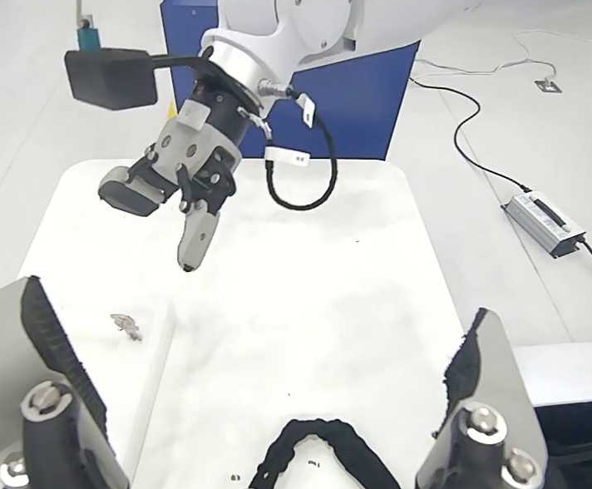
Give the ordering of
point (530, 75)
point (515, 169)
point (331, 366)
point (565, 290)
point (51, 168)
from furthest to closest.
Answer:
point (530, 75)
point (515, 169)
point (51, 168)
point (565, 290)
point (331, 366)

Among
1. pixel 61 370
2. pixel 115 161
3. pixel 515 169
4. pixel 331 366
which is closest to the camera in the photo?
pixel 61 370

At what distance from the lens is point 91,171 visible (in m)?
0.673

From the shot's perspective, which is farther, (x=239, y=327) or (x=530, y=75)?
(x=530, y=75)

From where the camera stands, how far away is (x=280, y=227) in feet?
2.032

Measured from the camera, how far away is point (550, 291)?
1.417 meters

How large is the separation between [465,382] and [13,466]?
0.103 m

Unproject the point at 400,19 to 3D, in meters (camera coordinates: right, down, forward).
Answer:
(0.093, -0.200, 0.379)

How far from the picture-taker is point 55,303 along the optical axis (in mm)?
460

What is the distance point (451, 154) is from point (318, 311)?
64.38 inches

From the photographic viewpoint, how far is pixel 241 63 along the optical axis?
1.059ft

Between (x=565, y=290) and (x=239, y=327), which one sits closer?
(x=239, y=327)

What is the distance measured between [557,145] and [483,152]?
0.421 metres

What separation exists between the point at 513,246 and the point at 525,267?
0.102 metres

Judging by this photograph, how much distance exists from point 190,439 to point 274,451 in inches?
3.62

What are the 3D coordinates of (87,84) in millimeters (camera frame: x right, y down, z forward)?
(-133, -102, 253)

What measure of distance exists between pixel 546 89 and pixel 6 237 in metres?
2.849

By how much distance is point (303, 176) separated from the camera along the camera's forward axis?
710mm

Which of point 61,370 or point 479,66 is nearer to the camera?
point 61,370

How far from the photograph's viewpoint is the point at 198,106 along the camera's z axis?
0.328 metres

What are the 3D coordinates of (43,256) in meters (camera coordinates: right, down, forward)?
(-0.362, 0.015, 0.543)

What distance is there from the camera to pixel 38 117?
185.7 cm

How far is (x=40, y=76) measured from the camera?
2107 mm
